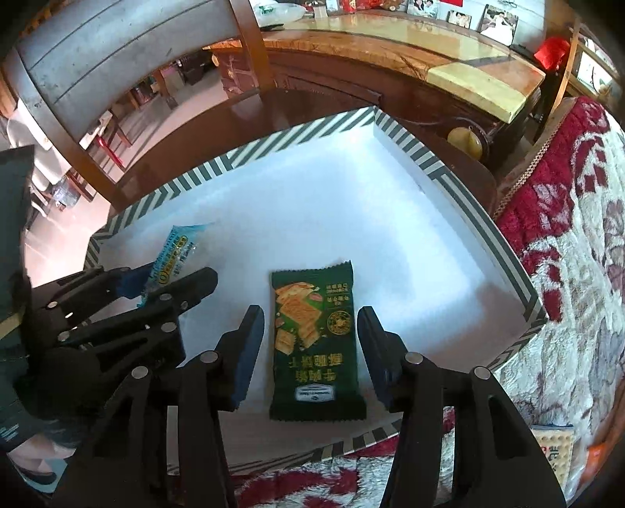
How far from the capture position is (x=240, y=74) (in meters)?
0.870

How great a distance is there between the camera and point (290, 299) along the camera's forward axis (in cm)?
14.4

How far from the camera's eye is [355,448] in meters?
0.079

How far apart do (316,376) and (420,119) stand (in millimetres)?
505

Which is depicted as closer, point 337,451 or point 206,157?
point 337,451

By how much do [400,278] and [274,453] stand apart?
0.135m

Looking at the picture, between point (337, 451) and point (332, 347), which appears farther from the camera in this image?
point (332, 347)

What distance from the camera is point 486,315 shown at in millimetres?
122

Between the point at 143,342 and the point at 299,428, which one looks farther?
the point at 299,428

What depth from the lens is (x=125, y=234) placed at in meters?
0.200

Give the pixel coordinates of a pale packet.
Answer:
[554,449]

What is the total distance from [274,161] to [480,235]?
0.583ft

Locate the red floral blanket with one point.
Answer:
(566, 218)

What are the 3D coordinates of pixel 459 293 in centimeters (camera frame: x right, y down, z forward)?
(9.8, 2.4, 13.4)

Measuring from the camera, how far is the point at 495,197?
16.8 cm

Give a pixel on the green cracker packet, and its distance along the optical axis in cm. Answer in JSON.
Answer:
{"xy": [314, 340], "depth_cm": 12.9}

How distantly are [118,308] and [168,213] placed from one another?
0.107 metres

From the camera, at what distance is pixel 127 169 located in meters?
1.098

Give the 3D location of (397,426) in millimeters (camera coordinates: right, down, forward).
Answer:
(42, 81, 88)

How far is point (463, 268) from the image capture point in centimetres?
14.1
